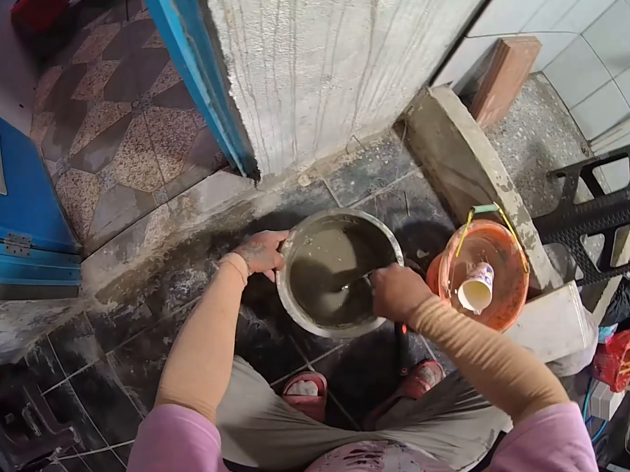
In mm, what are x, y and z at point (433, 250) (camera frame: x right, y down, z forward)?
(347, 45, 766)

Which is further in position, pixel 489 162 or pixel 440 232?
pixel 440 232

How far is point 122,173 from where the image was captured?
70.3 cm

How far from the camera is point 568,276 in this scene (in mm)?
705

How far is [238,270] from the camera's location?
1.373 ft

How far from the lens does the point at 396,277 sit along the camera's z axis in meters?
0.412

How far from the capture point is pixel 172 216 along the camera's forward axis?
669mm

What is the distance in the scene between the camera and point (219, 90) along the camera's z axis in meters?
0.351

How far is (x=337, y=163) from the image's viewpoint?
78.7 cm

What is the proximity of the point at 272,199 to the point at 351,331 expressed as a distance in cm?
41.1

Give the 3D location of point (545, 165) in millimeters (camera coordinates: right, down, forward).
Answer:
(885, -267, 774)

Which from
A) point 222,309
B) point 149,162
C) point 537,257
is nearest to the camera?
point 222,309

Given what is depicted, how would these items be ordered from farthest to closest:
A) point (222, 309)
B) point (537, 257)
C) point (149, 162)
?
point (149, 162), point (537, 257), point (222, 309)

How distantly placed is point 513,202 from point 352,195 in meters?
0.457

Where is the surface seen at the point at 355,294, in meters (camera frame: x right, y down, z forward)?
(0.094, 0.136, 0.638)

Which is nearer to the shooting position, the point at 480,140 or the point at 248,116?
the point at 248,116

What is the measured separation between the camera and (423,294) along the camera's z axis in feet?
1.240

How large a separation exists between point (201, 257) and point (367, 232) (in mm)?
448

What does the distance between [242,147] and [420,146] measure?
554 millimetres

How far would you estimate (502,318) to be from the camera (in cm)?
58.9

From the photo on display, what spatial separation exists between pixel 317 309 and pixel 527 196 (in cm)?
78.8

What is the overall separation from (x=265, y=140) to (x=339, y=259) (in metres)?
0.316
